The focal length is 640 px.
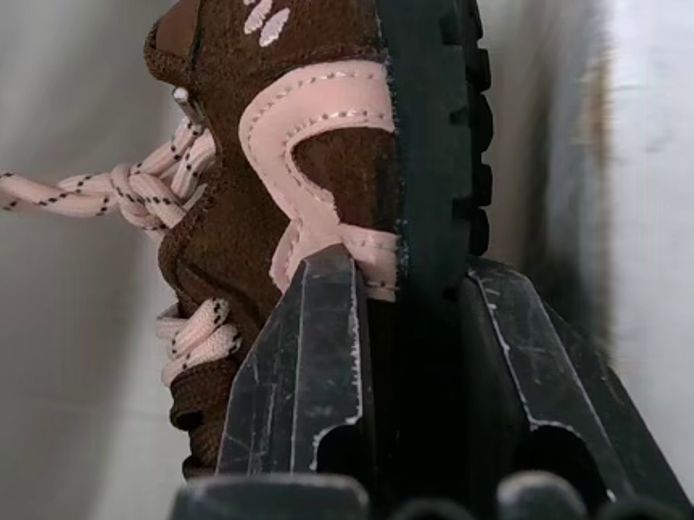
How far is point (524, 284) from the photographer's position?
8.7 cm

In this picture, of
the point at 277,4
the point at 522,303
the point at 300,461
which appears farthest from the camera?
the point at 277,4

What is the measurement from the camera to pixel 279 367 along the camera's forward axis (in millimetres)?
70

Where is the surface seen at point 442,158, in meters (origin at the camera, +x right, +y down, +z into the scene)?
(0.014, -0.015, 0.091)

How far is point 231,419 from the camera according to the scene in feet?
0.22

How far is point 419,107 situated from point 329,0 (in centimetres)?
2.8

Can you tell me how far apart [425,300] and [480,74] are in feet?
0.12

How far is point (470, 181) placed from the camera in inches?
3.53

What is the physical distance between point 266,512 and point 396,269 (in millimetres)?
45

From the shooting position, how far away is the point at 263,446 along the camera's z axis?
0.205 feet

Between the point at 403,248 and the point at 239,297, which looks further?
the point at 239,297

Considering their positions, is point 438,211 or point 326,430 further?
point 438,211

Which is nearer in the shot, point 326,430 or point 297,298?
point 326,430

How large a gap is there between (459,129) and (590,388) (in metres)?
0.04

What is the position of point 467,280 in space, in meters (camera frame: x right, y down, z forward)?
(0.017, 0.003, 0.088)

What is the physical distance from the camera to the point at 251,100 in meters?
0.11

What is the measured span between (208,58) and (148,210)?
5.8cm

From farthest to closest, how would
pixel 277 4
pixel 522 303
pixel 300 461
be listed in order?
pixel 277 4 > pixel 522 303 > pixel 300 461

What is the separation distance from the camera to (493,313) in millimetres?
79

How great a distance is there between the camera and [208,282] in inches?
5.40

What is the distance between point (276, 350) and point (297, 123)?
0.156 ft

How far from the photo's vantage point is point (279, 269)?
0.403 ft

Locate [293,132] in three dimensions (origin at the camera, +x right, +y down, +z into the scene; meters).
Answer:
(-0.009, -0.022, 0.108)
